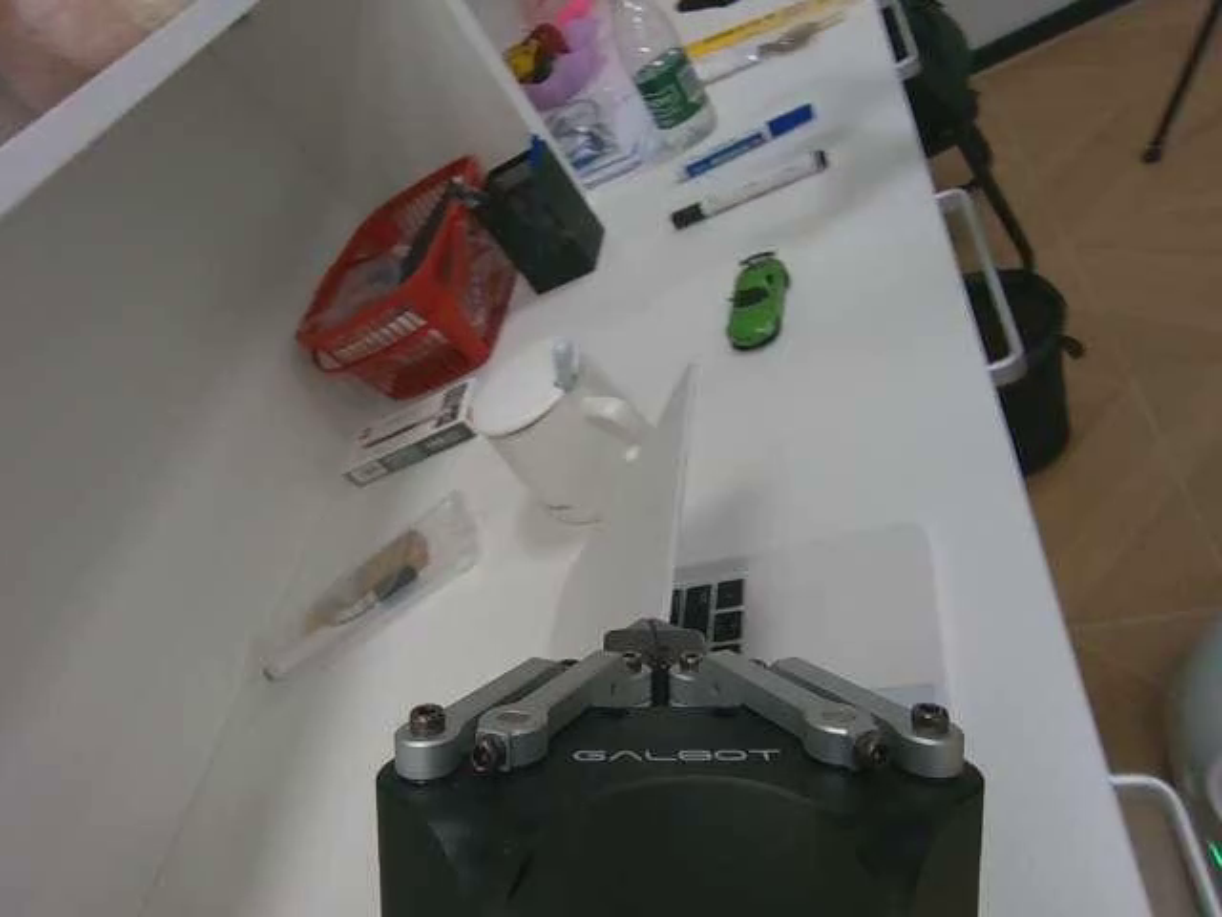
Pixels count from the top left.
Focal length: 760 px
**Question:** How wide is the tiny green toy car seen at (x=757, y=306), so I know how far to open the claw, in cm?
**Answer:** 3.5 cm

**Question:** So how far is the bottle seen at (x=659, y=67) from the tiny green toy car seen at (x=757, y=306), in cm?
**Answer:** 35.5 cm

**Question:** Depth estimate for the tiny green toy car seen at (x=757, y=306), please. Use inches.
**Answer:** 20.7 in

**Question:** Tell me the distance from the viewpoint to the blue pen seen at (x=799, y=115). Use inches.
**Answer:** 27.3 in

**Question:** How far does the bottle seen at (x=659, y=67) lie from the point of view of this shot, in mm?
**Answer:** 735 mm

